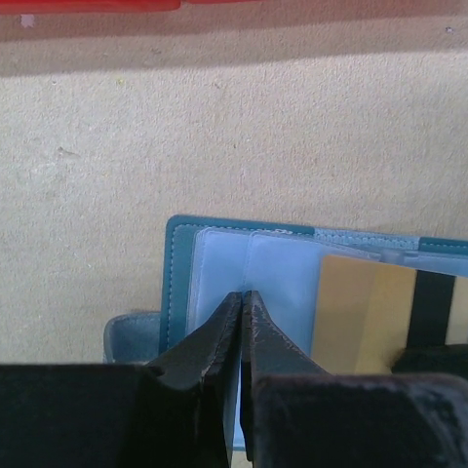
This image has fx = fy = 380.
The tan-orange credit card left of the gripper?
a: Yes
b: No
b: No
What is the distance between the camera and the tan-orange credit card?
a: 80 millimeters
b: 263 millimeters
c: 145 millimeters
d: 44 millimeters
c: 145 millimeters
